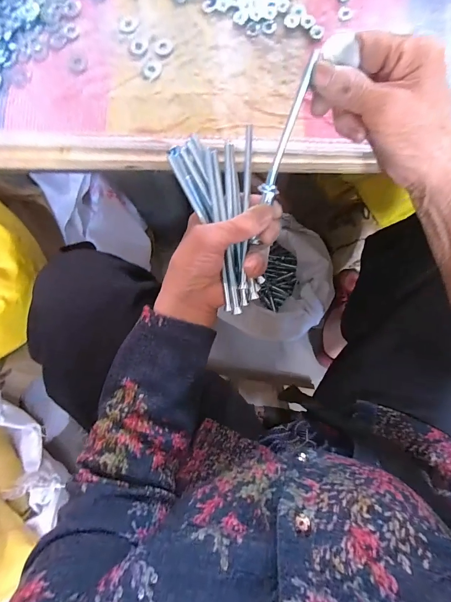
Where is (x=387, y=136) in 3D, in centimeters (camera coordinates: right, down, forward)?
(11.1, -11.3, 22.4)

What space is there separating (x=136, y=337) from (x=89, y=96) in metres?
0.254

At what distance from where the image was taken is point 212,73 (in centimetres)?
34.1

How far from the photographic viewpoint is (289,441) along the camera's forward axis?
0.370 metres

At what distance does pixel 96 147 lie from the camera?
1.086ft

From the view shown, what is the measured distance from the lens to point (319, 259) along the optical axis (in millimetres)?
612

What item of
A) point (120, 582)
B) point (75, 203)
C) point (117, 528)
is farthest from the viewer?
point (75, 203)

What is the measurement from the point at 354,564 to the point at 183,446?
6.94 inches

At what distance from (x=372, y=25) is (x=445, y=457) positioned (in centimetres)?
46.2

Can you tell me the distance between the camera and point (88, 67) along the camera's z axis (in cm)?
34.3

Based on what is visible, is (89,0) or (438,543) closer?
(438,543)

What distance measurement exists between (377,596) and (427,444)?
21.1 cm

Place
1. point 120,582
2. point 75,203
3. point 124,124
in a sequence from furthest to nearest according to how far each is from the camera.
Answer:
point 75,203, point 124,124, point 120,582

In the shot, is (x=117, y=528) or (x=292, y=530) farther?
(x=117, y=528)

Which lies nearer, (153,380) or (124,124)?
(153,380)

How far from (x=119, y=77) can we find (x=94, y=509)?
1.353ft

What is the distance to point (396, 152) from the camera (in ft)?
0.740

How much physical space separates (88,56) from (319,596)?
493mm

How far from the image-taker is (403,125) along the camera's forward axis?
0.215 m

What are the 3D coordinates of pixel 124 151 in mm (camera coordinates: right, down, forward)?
(-102, -151, 331)

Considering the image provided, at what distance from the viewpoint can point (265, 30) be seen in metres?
0.342

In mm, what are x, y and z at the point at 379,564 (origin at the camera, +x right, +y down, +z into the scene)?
(95, 162, 200)

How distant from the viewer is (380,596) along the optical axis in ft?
0.606
